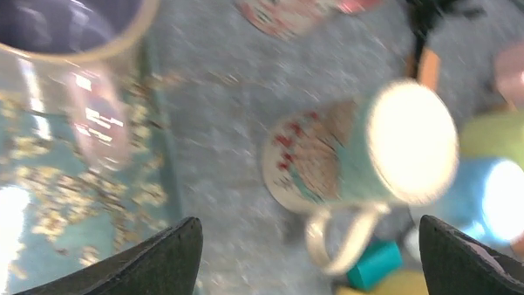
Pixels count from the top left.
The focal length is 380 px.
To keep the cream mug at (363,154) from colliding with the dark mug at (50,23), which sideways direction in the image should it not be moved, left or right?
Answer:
Left.
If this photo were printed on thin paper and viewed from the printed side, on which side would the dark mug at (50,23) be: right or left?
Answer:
Left.
